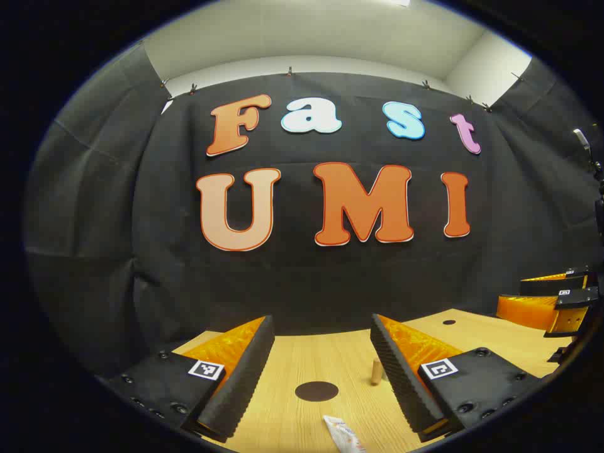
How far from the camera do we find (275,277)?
580 millimetres

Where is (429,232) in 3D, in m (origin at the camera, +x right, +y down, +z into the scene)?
(0.420, 0.021, 0.571)

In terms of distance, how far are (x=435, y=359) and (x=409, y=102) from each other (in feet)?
2.982

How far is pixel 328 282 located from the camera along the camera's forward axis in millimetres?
576

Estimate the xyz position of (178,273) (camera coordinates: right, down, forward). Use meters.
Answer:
(-0.416, 0.172, 0.564)

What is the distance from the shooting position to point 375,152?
0.586 meters

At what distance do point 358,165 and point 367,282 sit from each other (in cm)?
41.5

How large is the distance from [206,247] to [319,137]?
541 mm

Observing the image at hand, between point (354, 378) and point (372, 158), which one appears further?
point (372, 158)

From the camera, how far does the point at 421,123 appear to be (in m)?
0.574

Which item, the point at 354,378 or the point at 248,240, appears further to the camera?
the point at 248,240

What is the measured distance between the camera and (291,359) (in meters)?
0.399

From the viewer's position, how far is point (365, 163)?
0.586 m

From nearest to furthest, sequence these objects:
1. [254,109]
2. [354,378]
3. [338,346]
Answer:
[354,378]
[338,346]
[254,109]

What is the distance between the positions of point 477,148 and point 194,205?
105.6 cm

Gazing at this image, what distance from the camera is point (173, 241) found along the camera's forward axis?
576 millimetres

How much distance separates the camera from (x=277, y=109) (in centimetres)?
60.3
